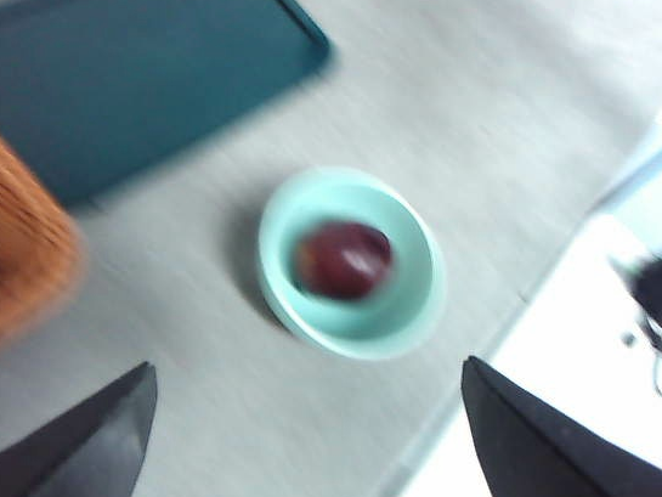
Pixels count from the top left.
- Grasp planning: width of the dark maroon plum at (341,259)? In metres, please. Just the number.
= 0.063
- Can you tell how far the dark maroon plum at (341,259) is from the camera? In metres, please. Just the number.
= 0.336
